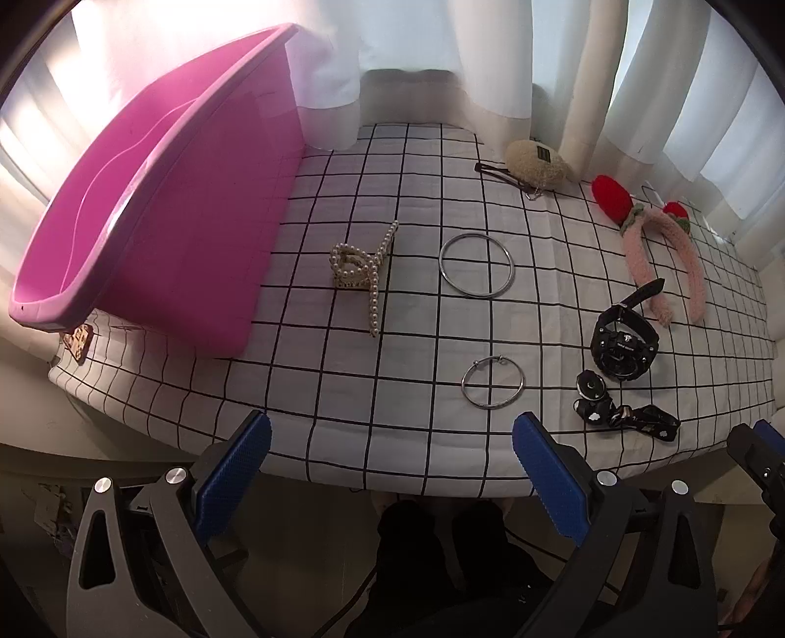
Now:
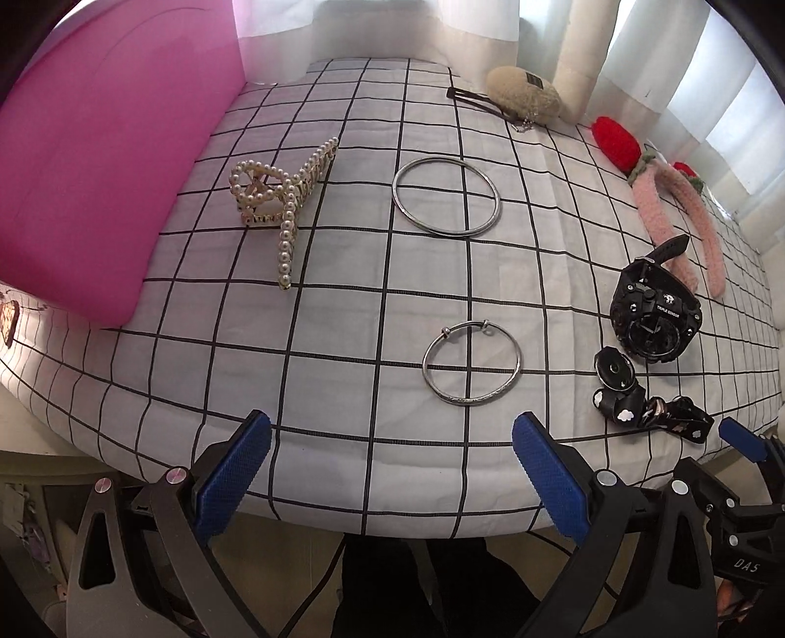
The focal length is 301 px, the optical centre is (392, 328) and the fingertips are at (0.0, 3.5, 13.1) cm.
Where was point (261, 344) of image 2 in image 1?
[357, 371]
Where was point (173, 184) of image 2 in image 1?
[266, 245]
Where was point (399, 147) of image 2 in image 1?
[441, 224]
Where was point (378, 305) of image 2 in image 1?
[433, 346]
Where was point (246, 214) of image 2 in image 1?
[338, 281]
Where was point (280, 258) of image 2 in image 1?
[371, 317]
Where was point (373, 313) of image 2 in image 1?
[430, 352]
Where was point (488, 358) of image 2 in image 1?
[502, 379]
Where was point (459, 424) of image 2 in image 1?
[484, 421]
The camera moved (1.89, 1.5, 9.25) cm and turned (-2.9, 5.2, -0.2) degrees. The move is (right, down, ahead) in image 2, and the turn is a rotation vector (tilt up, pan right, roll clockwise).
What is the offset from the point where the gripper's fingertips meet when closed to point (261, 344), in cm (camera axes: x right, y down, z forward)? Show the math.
Same point in image 1: (357, 371)
Lens distortion: too large to triangulate
Depth by eye ~ 15.0 cm
Right of the camera ~ -7.0 cm
Down from the camera ~ 0.9 cm
Offset = (right, down, depth) - fingertips = (-7.0, 0.9, 15.0) - (0.0, 3.5, 13.1) = (-7.0, -2.6, 1.9) cm
Would closing now pinch that exact spot? no
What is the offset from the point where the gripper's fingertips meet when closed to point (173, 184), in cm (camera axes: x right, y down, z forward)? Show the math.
Same point in image 1: (266, 245)
Lens distortion: too large to triangulate
Depth by eye ~ 16.7 cm
Right of the camera ~ -16.9 cm
Down from the camera ~ -11.1 cm
Offset = (right, down, depth) - fingertips = (-16.9, -11.1, 16.7) - (0.0, 3.5, 13.1) = (-16.9, -14.6, 3.6) cm
Would closing now pinch that exact spot? no
